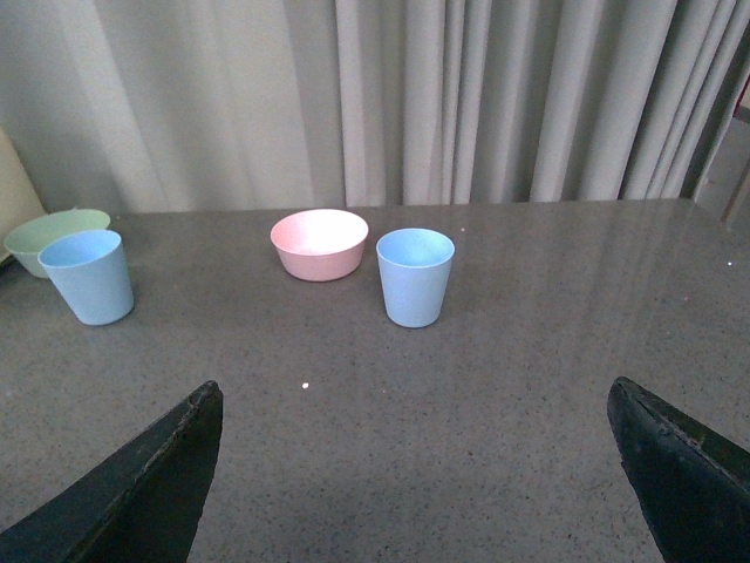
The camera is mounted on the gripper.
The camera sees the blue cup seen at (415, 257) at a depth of 50.7 centimetres.
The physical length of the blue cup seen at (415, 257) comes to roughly 10.5 centimetres.
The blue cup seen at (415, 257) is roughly 6.6 centimetres across.
